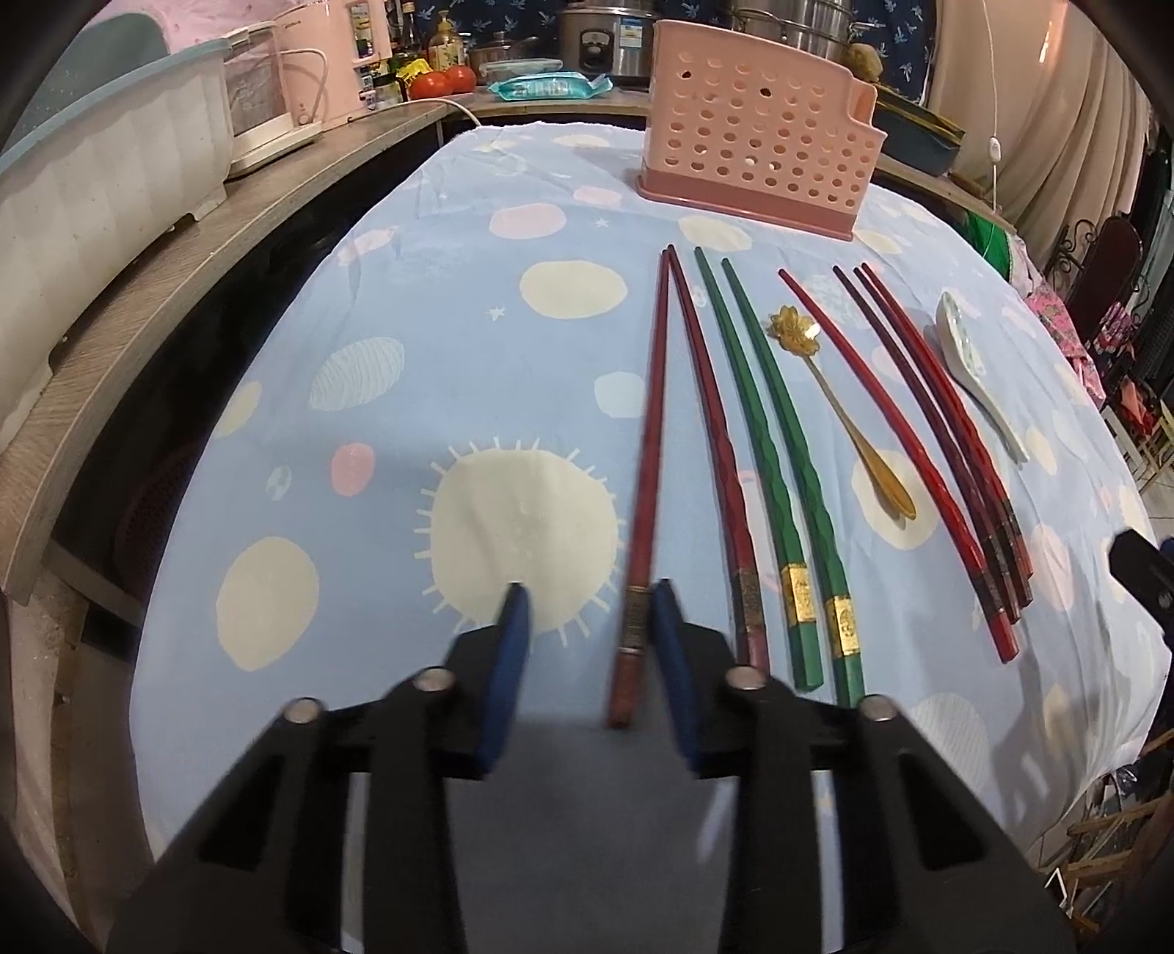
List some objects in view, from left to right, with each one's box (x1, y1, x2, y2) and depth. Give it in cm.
- dark red chopstick: [608, 250, 669, 728], 11.3 cm
- dark red chopstick: [667, 245, 770, 674], 11.8 cm
- green chopstick: [695, 247, 824, 691], 11.3 cm
- green chopstick: [722, 258, 866, 707], 11.1 cm
- gold spoon: [768, 306, 916, 520], 19.2 cm
- white spoon: [936, 291, 1029, 464], 19.7 cm

